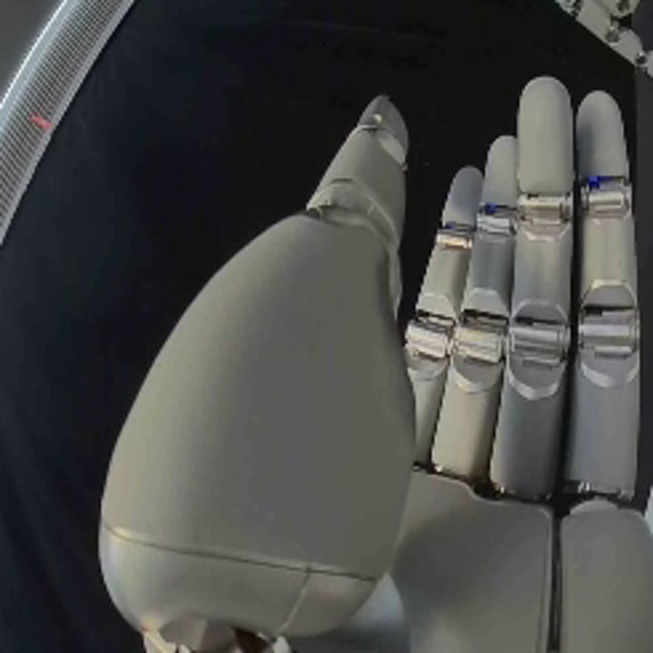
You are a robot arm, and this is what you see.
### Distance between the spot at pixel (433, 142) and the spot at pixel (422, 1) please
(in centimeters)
About 36.2 cm apart.

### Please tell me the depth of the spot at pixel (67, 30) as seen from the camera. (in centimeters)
The depth is 90.3 cm.

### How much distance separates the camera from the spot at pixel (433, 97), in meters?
Roughly 0.708 m.

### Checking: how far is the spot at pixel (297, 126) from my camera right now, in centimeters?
Around 78.1 cm.

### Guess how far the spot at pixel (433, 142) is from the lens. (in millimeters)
About 696 mm from the camera.

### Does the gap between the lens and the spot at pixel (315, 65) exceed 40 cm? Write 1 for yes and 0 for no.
1

